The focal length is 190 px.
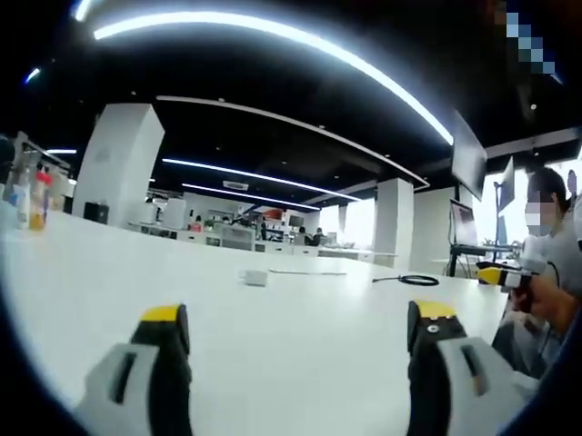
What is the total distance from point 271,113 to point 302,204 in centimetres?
389.0

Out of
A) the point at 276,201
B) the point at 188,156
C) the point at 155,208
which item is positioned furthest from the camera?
the point at 276,201

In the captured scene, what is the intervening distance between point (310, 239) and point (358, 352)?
3.72 metres

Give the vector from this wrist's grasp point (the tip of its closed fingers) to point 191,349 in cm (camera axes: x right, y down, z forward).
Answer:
(-9.4, 7.4, 0.4)

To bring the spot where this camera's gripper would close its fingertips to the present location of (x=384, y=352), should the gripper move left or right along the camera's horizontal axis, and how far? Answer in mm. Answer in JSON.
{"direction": "right", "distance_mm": 100}

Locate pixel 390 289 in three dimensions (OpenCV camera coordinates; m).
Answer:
(0.265, 0.199, 0.454)

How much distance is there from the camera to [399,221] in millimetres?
4358

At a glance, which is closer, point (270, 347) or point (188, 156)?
point (270, 347)

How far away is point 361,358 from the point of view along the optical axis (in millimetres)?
147

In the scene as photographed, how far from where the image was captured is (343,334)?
20.5 centimetres

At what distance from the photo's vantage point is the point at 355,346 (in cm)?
17.3

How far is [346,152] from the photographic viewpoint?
3.87m

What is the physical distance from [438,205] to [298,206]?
4462 millimetres

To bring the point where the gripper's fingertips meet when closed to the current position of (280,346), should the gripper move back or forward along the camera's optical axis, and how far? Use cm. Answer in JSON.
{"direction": "forward", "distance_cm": 4.5}

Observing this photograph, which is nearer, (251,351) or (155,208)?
(251,351)

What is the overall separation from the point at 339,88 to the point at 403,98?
0.91 metres

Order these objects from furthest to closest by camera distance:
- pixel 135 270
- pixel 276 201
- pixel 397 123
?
pixel 276 201 > pixel 397 123 > pixel 135 270

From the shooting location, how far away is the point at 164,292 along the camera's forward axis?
24.7 centimetres

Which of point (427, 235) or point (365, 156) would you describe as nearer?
point (365, 156)

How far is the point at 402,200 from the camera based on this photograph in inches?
175.80

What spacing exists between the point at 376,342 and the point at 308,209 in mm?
6251

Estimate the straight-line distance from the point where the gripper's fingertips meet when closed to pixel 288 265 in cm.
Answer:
65.2

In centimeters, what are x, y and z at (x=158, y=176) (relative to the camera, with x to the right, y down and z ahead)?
(-456.5, -135.6, 517.3)

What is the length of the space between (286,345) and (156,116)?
3.76m

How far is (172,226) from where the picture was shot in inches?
85.51

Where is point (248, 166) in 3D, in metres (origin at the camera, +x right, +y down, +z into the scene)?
(-1.210, -1.333, 4.870)

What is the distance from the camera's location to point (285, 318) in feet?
0.82
